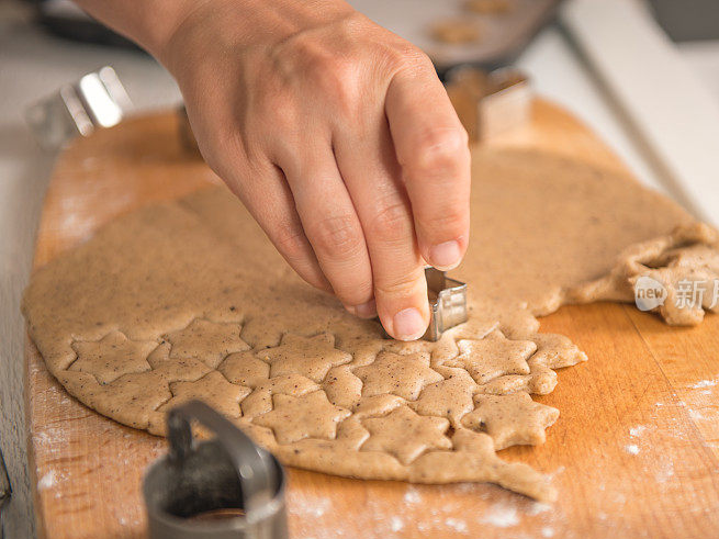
### Am I right that the cookie cutter handle is closer to the camera than the star-shaped dough cutout located at <302, 417>, or not? True or false?
True.

### Am I right that the surface at <89, 90> is closer to the camera than the surface at <101, 321>, or not? True or false?
False.

### Am I right that the surface at <175, 485> is closer to the camera than the surface at <606, 189>, or not? True or false?
True.

### If I'm looking through this camera, how far away is the metal star cookie cutter located at <79, 109> (centimeters)? Digits only.
74.9

